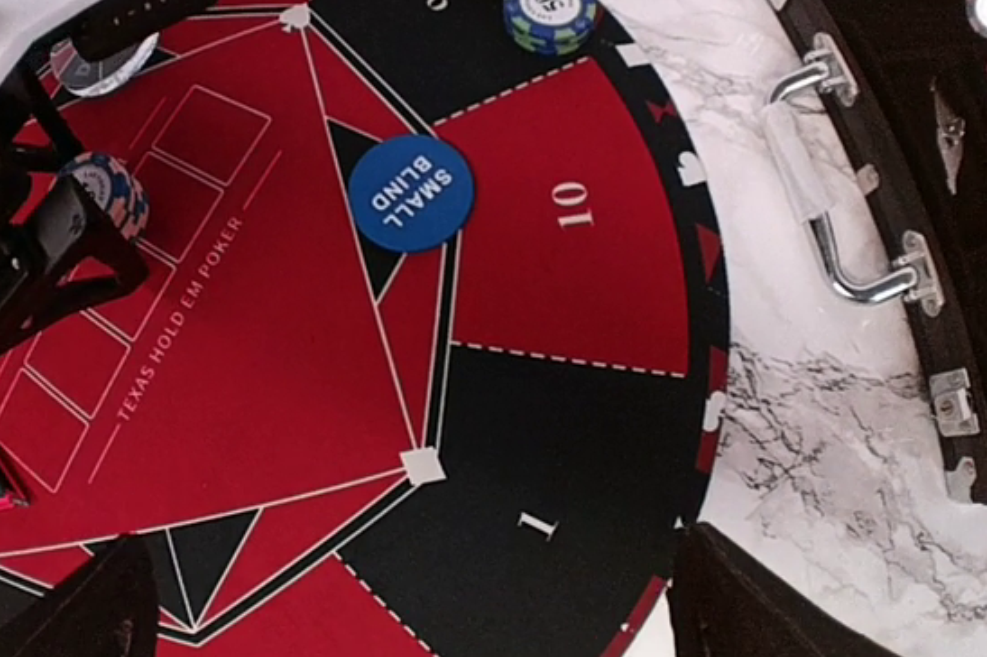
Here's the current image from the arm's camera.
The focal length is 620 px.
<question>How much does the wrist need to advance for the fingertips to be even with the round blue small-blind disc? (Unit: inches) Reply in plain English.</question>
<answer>Depth-wise, along the approach, the round blue small-blind disc lies in front of the fingers by 6.5 inches.</answer>
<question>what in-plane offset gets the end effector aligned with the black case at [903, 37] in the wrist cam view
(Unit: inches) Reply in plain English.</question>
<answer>The planar move that aligns the end effector with the black case is 9.6 inches to the right and 3.4 inches up.</answer>
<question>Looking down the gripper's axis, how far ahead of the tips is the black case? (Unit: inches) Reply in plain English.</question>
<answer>The forward offset of the black case from the gripper's fingertips along the gripper's axis is 7.4 inches.</answer>
